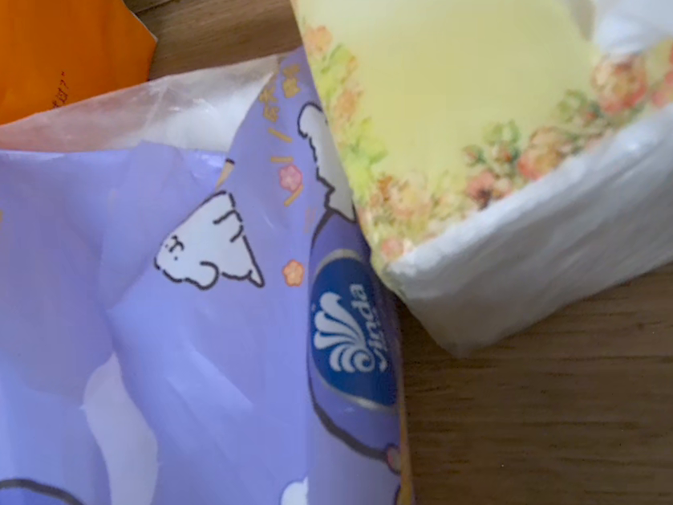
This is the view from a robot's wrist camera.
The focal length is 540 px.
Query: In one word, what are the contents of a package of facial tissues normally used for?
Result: Wiping
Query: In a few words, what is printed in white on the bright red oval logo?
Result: The oval is blue; it reads "Vinda".
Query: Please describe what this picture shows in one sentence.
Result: A purple Vinda package decorated with white cartoon animals and a pale yellow package with a floral border lie on a brown wood-grain surface, with part of an orange item visible in the upper-left corner.
Query: Is the camera more than 16 cm away from the pale yellow pack at (x=448, y=62)? (Y/N)
Result: N
